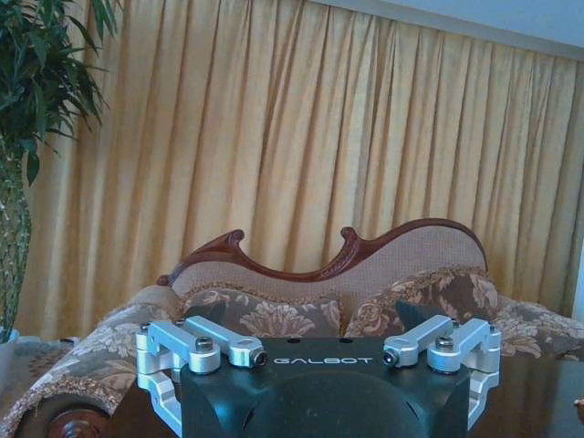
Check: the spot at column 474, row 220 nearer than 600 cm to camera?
Yes
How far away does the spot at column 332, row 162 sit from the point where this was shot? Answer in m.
2.329 m
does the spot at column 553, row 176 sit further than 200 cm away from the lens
Yes
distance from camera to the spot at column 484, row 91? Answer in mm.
2504 mm
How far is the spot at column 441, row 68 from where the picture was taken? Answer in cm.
245.6 cm
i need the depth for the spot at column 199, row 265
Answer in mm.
1697 mm
